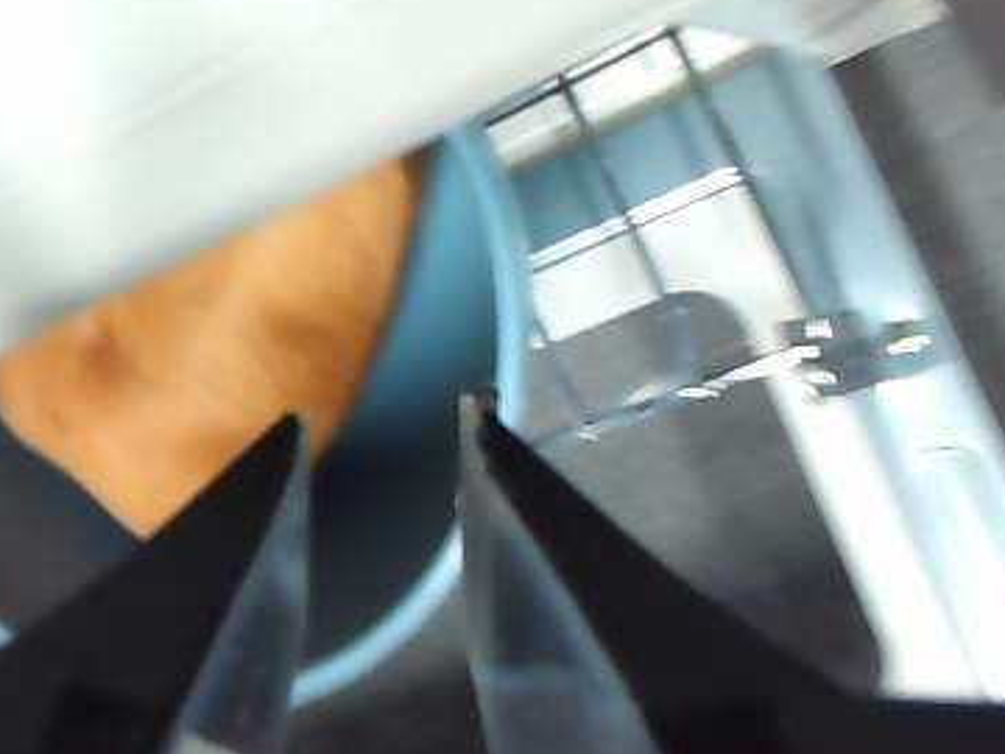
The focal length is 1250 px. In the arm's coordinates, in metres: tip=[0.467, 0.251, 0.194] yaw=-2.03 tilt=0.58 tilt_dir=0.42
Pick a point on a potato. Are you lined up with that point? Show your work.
Potato: pixel (227, 344)
Spot straight below the gripper: (527, 389)
Gap right in the image ~ -0.040 m
Gap up in the image ~ 0.005 m
Image right, in the arm's axes = (cos(yaw), sin(yaw)) = (cos(-2.03), sin(-2.03)) = (-0.443, -0.896)
Image up, in the arm's axes = (-sin(yaw), cos(yaw)) = (0.896, -0.443)
Move = gap right * image right + gap up * image up = -0.040 * (-0.443, -0.896) + 0.005 * (0.896, -0.443) = (0.022, 0.034) m
New position = tip + move = (0.467, 0.251) + (0.022, 0.034) = (0.489, 0.285) m
Length of the move = sqrt(0.022**2 + 0.034**2) = 0.040 m
Lined up (within 0.02 m)? 0.040 >= 0.02, so no
